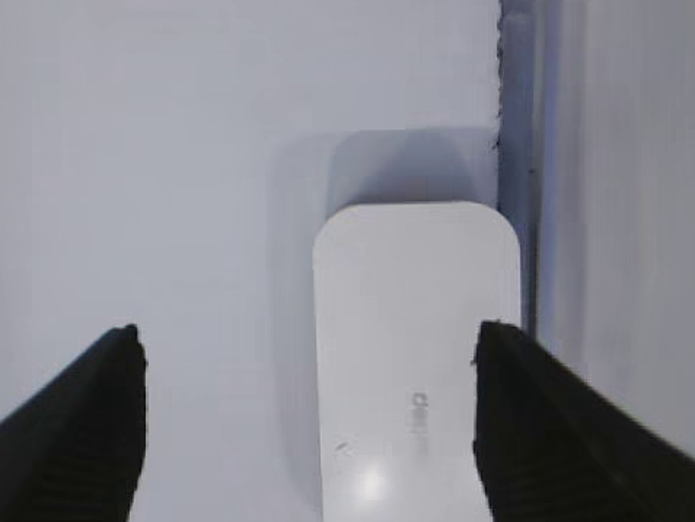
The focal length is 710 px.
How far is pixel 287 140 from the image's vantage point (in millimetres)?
239

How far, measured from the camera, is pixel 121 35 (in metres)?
0.232

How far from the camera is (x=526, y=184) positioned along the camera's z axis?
0.241m

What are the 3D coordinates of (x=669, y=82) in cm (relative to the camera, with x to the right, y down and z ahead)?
(10.5, -5.9, 23.8)

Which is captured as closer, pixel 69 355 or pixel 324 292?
pixel 324 292

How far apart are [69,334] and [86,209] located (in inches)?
1.85

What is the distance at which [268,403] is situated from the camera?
26.2 cm

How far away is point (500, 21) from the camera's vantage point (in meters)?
0.228

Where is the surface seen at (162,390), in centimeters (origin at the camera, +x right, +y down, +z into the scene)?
(-6.8, 4.7, 26.2)

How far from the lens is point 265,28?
0.230 meters

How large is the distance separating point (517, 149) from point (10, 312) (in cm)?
18.7

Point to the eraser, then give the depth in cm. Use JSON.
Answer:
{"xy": [417, 379], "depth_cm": 22.7}

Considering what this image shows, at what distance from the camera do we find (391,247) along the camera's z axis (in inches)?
8.61

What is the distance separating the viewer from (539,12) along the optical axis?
22.9cm

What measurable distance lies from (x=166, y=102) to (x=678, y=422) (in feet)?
0.696

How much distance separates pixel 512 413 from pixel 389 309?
0.391 feet
